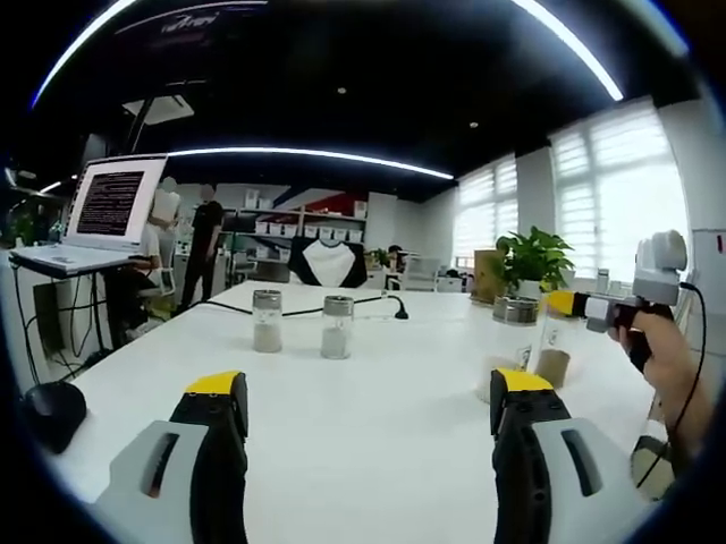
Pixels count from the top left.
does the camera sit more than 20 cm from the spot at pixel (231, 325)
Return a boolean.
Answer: true
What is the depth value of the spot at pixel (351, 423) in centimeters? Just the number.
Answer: 18.2
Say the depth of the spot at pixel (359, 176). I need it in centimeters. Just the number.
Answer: 494.1
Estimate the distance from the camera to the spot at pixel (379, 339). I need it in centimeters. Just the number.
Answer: 43.5
